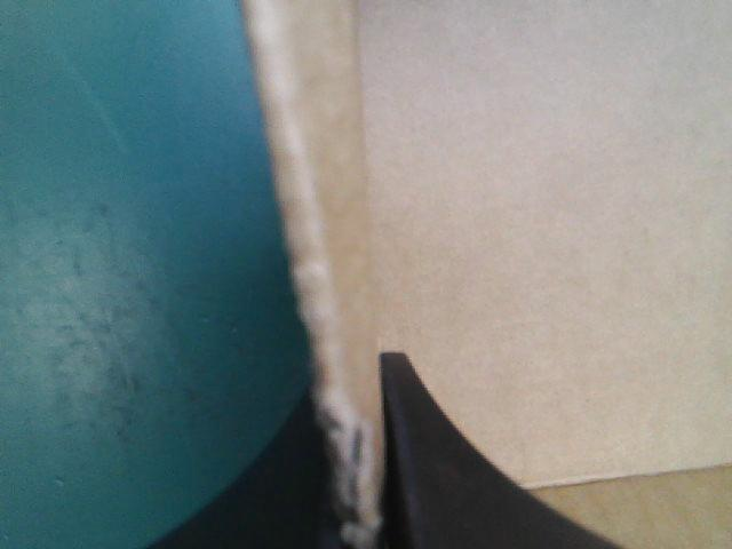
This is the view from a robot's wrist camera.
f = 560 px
Prompt: Please tell me the depth of the point at column 520, row 318 as seen from the camera. (Unit: meters)
Response: Approximately 0.199 m.

Prompt: Would the point at column 332, row 466 be more than 0.051 m from the camera in this shot? Yes or no?
Response: Yes.

Prompt: What is the direct line distance between the point at column 76, row 190 and the point at column 506, row 381 in meters?
Response: Approximately 0.156 m.

Prompt: Would you say the point at column 430, row 445 or the point at column 76, row 190 is farther from the camera?
Response: The point at column 76, row 190.

Prompt: what is distance of the point at column 506, row 381 to the camera
(Unit: meters)
Response: Approximately 0.200 m.

Prompt: Guess how far the point at column 227, row 174 is from the lens. (Unit: meters)
Response: Approximately 0.179 m.

Prompt: What's the camera's distance to the point at column 669, row 259 in meters?
Response: Approximately 0.200 m.

Prompt: The point at column 332, row 466 and the point at column 520, row 318: distance in meters?
Response: Approximately 0.137 m.

